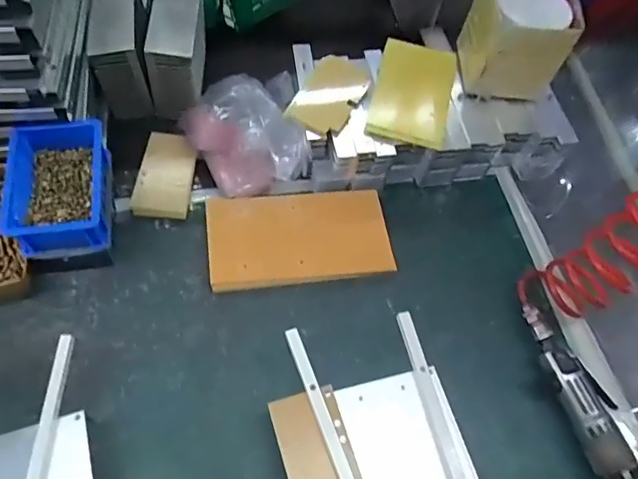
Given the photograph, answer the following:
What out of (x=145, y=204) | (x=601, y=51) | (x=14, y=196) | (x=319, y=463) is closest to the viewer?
(x=319, y=463)

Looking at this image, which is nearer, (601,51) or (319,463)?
(319,463)

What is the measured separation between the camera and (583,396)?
55.8 centimetres

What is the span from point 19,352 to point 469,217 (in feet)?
1.90

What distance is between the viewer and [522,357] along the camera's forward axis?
59.2 centimetres

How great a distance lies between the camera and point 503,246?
68.2 centimetres

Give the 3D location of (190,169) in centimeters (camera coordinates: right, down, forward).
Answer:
(-17.1, -9.2, 66.0)

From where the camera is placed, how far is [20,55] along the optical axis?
1.640ft

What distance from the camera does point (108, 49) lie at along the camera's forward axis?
63.5cm

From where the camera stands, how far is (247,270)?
60.4cm

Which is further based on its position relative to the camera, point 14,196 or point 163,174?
point 163,174

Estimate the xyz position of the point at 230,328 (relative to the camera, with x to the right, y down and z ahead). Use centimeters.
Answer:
(-10.4, 10.4, 58.5)

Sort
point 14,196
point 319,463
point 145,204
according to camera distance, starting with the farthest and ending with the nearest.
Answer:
point 145,204 → point 14,196 → point 319,463

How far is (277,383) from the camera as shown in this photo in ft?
1.84

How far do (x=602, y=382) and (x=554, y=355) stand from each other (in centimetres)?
7.9

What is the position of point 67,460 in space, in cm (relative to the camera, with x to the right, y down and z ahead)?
(-22.7, 19.8, 44.4)

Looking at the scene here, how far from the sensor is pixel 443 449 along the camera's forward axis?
488 millimetres

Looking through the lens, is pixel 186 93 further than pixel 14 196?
Yes

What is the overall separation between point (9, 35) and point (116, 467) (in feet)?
1.44

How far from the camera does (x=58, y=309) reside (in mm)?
568

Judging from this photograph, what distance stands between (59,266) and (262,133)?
0.29m

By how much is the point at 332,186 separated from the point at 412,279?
6.49 inches

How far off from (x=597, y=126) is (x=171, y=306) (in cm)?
72.1
